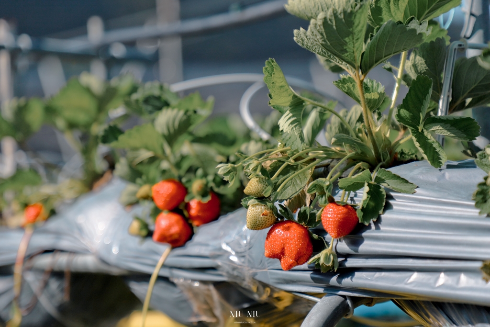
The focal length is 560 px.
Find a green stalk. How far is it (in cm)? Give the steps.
Pixel: (367, 117)
Edges: (355, 72), (378, 161)
Span in pixels = √((378 - 355)² + (161 - 72)²) = 92 px
Physical span ≈ 7.9 cm
Distance = focal length × physical span / span in pixels = 560 × 7.9 / 92 = 48.1 cm
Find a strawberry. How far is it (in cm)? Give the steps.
Pixel: (288, 244)
Edges: (270, 228), (307, 260)
Span in pixels = √((307 - 270)² + (260 - 228)²) = 49 px
Physical span ≈ 3.9 cm
Distance = focal length × physical span / span in pixels = 560 × 3.9 / 49 = 44.6 cm
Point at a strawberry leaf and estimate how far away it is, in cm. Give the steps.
Pixel: (284, 105)
Edges: (270, 59), (300, 149)
Span in pixels = √((300 - 270)² + (149 - 59)²) = 95 px
Physical span ≈ 7.7 cm
Distance = focal length × physical span / span in pixels = 560 × 7.7 / 95 = 45.4 cm
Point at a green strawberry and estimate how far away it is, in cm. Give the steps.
Pixel: (260, 217)
Edges: (246, 218), (274, 217)
Span in pixels = √((274 - 246)² + (218 - 217)²) = 28 px
Physical span ≈ 2.3 cm
Distance = focal length × physical span / span in pixels = 560 × 2.3 / 28 = 46.0 cm
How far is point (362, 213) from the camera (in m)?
0.45
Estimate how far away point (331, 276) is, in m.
0.47
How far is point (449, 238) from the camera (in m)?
0.42
